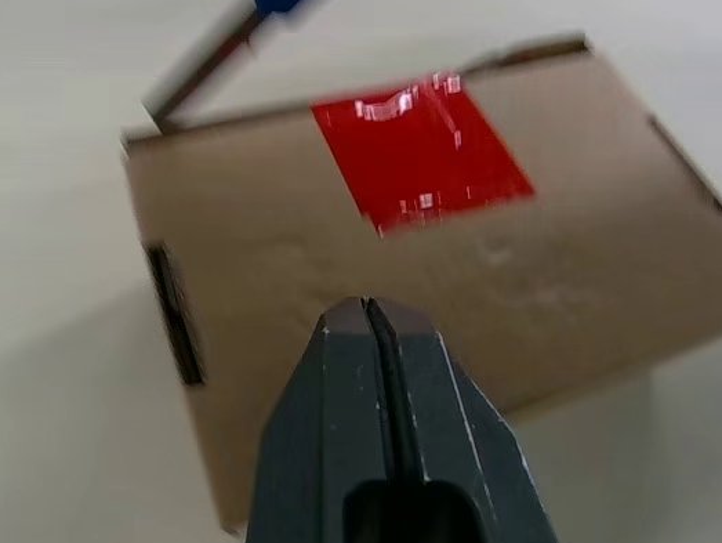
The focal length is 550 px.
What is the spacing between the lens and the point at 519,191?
131 millimetres

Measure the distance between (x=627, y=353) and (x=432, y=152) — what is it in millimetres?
62

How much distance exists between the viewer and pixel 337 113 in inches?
5.32

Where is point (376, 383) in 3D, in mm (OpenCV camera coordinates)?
(2, 14, 66)

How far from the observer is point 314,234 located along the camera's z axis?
117mm

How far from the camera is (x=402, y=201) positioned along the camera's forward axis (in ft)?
0.410

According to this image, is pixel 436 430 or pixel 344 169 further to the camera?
pixel 344 169

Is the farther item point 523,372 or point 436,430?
point 523,372

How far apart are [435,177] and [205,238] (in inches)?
2.16

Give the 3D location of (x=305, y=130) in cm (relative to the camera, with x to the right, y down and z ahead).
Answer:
(-1.3, -3.4, 13.1)

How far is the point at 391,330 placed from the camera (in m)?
0.076

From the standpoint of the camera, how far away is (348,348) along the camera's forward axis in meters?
0.071

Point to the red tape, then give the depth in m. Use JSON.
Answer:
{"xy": [423, 149], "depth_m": 0.133}

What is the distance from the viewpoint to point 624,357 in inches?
4.52

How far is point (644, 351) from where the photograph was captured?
0.382 feet

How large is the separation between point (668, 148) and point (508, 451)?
0.120 m

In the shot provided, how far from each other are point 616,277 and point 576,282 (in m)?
0.011
